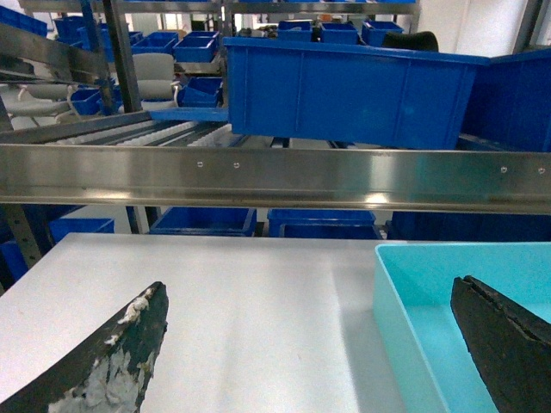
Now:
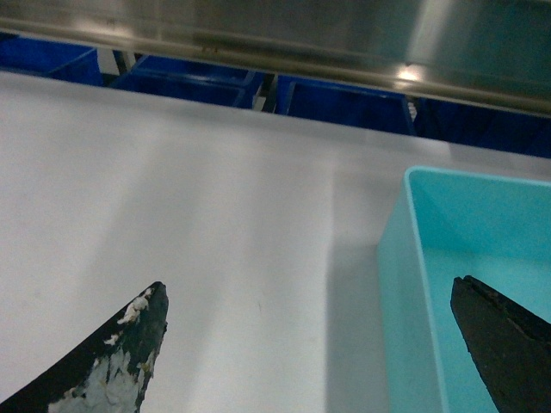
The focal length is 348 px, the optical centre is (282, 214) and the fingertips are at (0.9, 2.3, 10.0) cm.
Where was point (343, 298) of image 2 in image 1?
[357, 345]
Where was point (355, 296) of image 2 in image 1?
[365, 343]
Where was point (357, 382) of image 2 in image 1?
[380, 397]
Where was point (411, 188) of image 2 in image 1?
[383, 259]
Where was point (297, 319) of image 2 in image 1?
[326, 361]
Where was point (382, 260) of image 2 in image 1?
[377, 316]
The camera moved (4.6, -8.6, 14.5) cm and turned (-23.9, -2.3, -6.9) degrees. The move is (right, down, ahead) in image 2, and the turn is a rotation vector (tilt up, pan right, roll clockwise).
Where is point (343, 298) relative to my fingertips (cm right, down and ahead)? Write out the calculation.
In image 1: (357, 345)
Lens distortion: small
Without the rotation = (357, 345) rotated by (23.9, 2.3, 6.9) degrees = (359, 203)
Disparity in y = 203 - 298 = -95 px
Pixels from centre = 203 - 214 = -11 px
Depth = (focal length * move down - pixels from centre * move ahead) / disparity = (348 * (-8.6) - (-11) * 14.5) / (-95) = (-2992.8 - (-159.5)) / (-95) = -2833.3 / (-95) = 29.8 cm
Right of the camera = (x - centre x) * depth / focal length = (343 - 282) * 29.8 / 348 = 5.2 cm
Down from the camera = (y - centre y) * depth / focal length = (298 - 214) * 29.8 / 348 = 7.2 cm
Offset = (right, down, depth) - fingertips = (5.2, 7.2, 29.8) - (0.9, 2.3, 10.0) = (4.3, 4.9, 19.8) cm
Would closing now pinch that exact spot? no
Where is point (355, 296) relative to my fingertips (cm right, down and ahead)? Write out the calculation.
In image 1: (365, 343)
Lens distortion: small
Without the rotation = (365, 343) rotated by (23.9, 2.3, 6.9) degrees = (367, 202)
Disparity in y = 202 - 296 = -94 px
Pixels from centre = 202 - 214 = -12 px
Depth = (focal length * move down - pixels from centre * move ahead) / disparity = (348 * (-8.6) - (-12) * 14.5) / (-94) = (-2992.8 - (-174)) / (-94) = -2818.8 / (-94) = 30.0 cm
Right of the camera = (x - centre x) * depth / focal length = (355 - 282) * 30.0 / 348 = 6.3 cm
Down from the camera = (y - centre y) * depth / focal length = (296 - 214) * 30.0 / 348 = 7.1 cm
Offset = (right, down, depth) - fingertips = (6.3, 7.1, 30.0) - (0.9, 2.3, 10.0) = (5.4, 4.8, 20.0) cm
Would closing now pinch that exact spot? no
